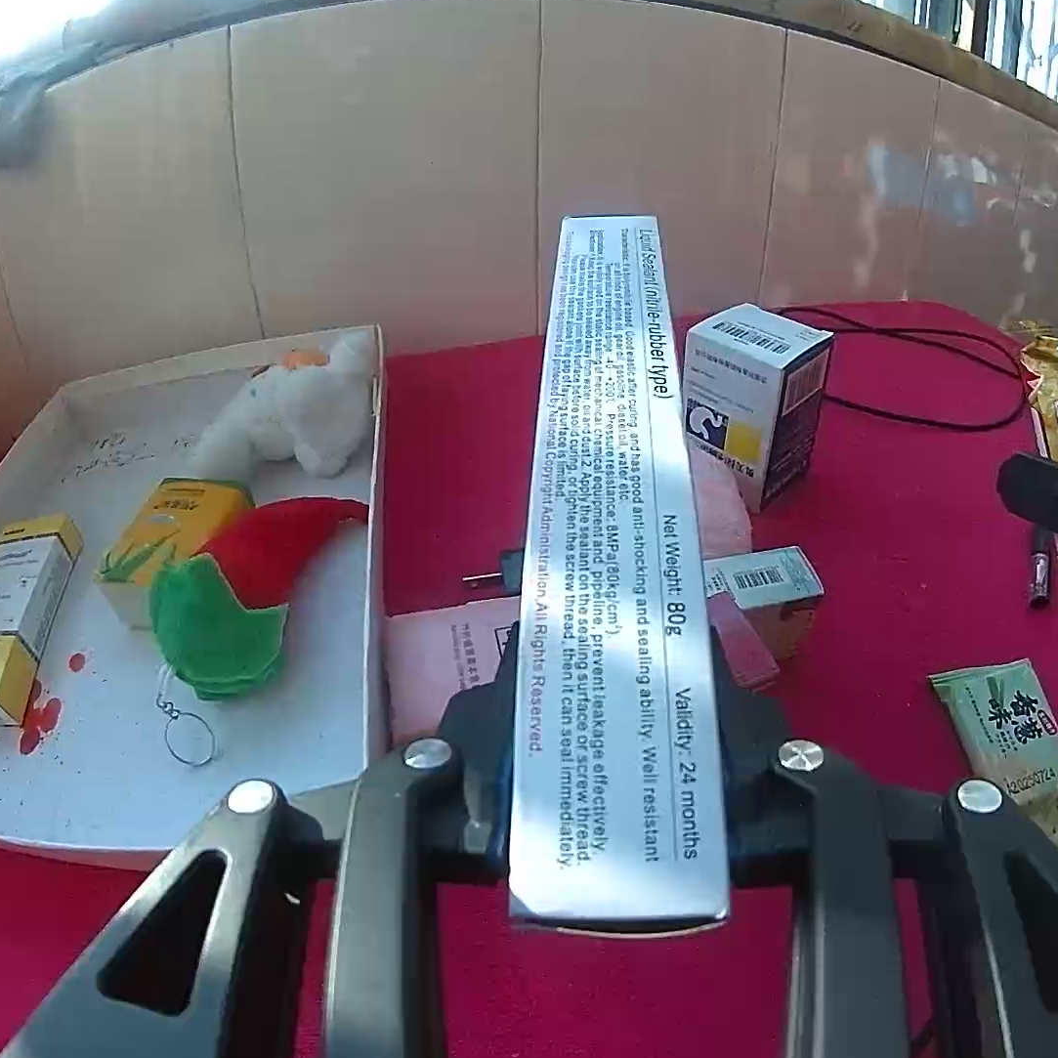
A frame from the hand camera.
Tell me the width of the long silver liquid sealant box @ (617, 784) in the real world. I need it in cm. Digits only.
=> 2.8
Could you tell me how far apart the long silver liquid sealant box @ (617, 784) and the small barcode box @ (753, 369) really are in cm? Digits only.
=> 20.0
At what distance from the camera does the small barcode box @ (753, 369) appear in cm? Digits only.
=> 24.3
